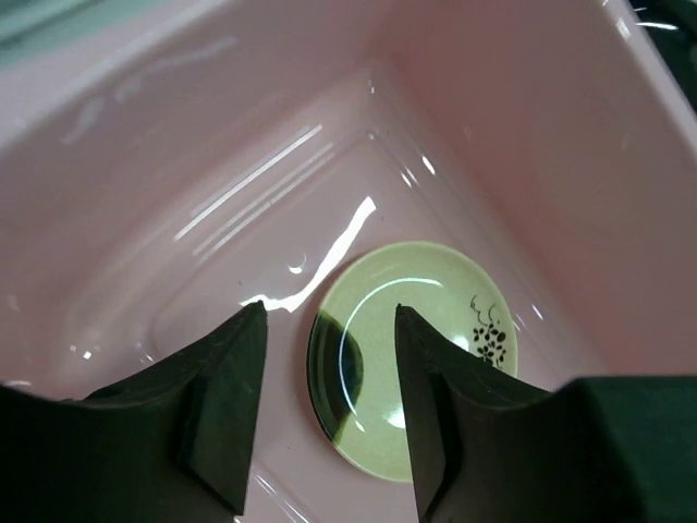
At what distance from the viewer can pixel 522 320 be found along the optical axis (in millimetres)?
320

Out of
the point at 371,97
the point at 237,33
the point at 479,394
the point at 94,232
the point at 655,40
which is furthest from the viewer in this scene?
the point at 655,40

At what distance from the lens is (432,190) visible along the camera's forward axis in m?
0.30

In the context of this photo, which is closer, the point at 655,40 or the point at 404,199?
the point at 404,199

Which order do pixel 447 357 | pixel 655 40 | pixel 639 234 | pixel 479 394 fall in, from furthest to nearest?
pixel 655 40 > pixel 639 234 > pixel 447 357 > pixel 479 394

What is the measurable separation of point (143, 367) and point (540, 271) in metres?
0.27

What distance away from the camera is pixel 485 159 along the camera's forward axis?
297 mm

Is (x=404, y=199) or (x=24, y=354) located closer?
(x=24, y=354)

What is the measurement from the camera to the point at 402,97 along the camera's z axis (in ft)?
0.97

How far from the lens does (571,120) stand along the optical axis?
236 millimetres

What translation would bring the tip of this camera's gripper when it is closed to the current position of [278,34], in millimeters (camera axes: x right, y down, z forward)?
(-22, -107, 15)

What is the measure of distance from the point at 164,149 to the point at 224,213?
8.5 cm

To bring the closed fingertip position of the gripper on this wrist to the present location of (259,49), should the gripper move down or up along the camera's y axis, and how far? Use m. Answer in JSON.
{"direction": "up", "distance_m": 0.100}

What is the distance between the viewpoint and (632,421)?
3.3cm

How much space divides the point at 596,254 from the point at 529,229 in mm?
46

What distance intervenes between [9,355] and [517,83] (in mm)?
311

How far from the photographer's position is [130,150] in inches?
5.94

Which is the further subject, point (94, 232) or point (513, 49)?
point (513, 49)

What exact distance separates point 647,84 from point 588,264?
0.13 m

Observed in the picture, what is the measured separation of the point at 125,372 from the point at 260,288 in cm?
8.6

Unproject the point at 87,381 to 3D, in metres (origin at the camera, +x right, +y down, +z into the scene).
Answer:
(-0.142, 0.064, 0.226)

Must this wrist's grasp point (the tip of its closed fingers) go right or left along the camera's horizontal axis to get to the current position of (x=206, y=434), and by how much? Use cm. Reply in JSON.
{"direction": "left", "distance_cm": 2.3}

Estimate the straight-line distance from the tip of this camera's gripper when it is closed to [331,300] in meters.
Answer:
0.12

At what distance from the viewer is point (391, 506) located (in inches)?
10.83

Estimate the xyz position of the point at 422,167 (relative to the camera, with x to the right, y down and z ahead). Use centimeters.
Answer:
(4.9, -6.7, 30.4)

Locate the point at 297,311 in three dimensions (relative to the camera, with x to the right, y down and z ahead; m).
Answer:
(-0.034, 0.031, 0.266)

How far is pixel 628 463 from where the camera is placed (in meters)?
0.03
